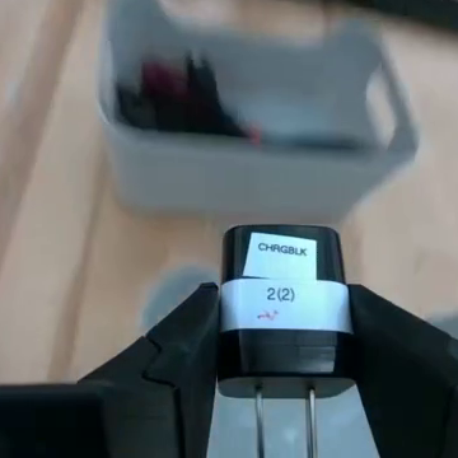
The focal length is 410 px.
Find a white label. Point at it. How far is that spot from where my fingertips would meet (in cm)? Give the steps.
Where the fingertips would meet: pixel (281, 300), depth ~ 10.9 cm
White label: pixel (266, 304), depth ~ 9.5 cm
Ahead = object depth - fingertip depth = 9.5 - 10.9 = -1.4 cm
Right of the fingertips ~ -0.5 cm
Down from the fingertips ~ -0.1 cm
Distance = sqrt(ahead**2 + right**2 + down**2) = sqrt((-1.4)**2 + (-0.5)**2 + (-0.1)**2) = 1.5 cm
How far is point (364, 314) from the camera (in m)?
0.085
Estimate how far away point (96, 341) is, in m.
0.234
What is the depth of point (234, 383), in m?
0.092
